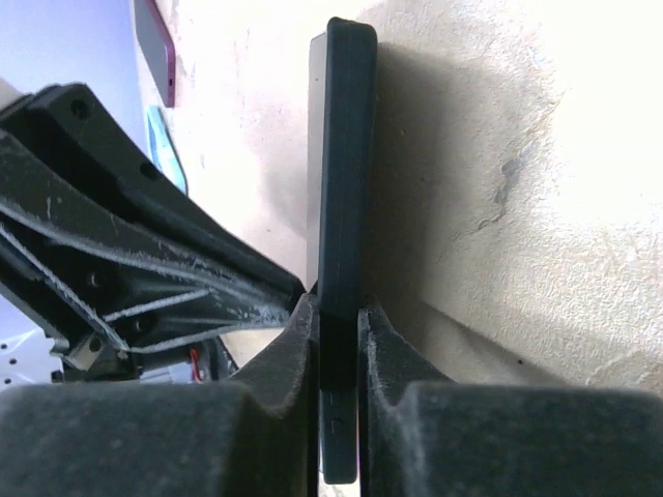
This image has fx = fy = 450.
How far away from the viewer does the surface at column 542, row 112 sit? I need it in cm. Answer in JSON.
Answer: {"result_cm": 10.8}
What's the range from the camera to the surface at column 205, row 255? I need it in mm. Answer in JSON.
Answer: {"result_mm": 181}
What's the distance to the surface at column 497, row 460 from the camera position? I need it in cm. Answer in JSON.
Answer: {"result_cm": 3.1}
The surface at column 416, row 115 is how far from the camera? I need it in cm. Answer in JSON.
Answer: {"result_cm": 14.8}
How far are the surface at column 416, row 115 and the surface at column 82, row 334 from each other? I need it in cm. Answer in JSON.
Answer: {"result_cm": 16.5}
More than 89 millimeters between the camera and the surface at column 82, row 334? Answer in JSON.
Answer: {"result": true}
